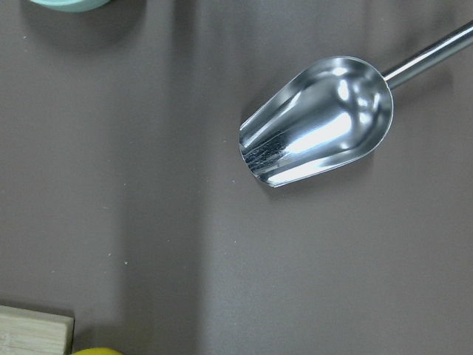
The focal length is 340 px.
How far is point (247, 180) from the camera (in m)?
0.358
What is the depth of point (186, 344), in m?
0.364
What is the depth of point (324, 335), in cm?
36.0
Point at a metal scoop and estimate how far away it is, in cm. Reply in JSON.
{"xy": [318, 122], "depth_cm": 33.2}
